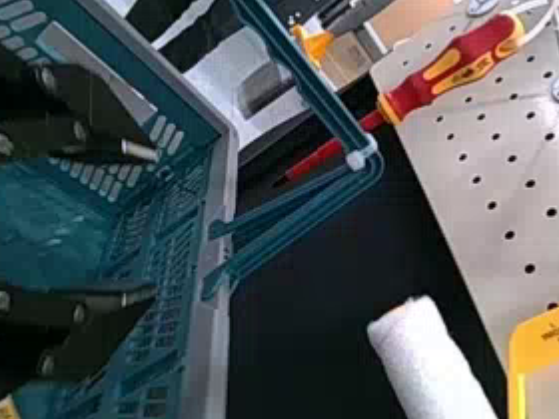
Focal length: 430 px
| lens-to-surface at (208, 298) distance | 245 millimetres |
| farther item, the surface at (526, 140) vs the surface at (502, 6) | the surface at (502, 6) |
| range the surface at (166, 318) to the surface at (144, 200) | 164 millimetres |
